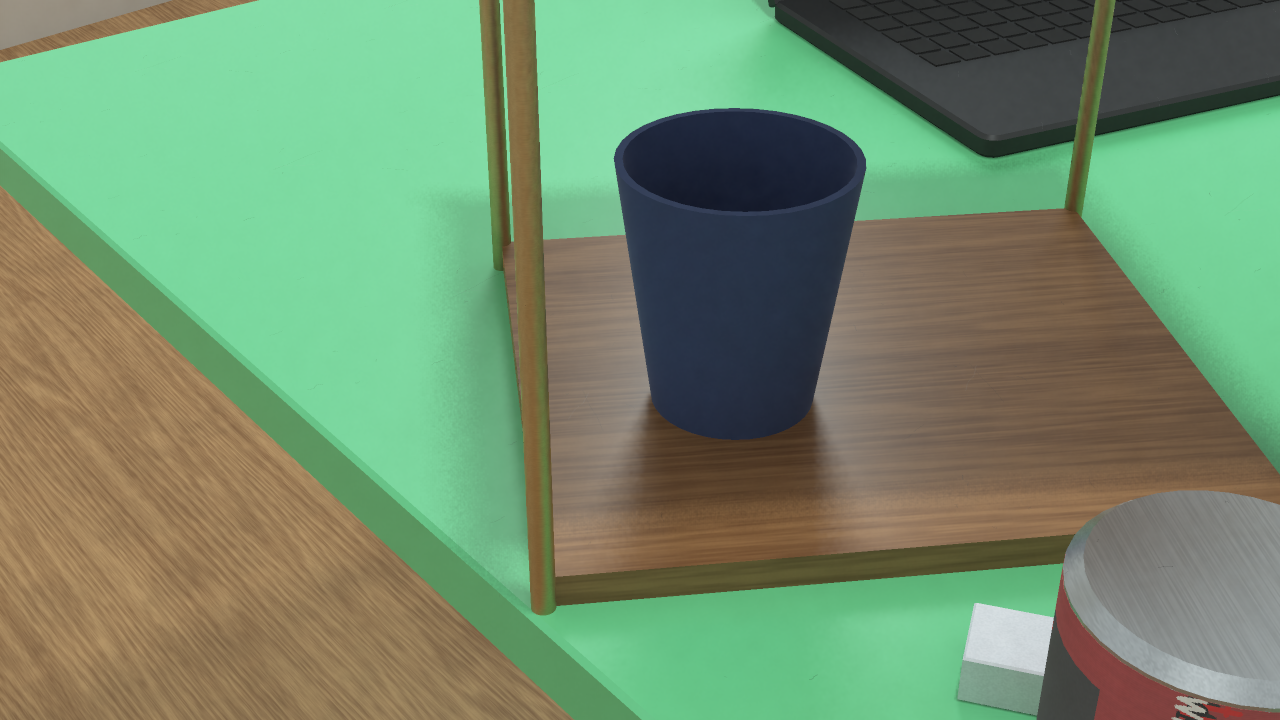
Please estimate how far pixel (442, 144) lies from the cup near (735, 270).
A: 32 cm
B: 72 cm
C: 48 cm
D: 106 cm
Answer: A
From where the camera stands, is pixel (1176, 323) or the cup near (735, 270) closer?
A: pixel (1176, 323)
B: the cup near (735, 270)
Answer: B
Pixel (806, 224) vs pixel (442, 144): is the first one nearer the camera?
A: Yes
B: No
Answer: A
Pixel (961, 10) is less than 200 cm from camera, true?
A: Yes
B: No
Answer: A
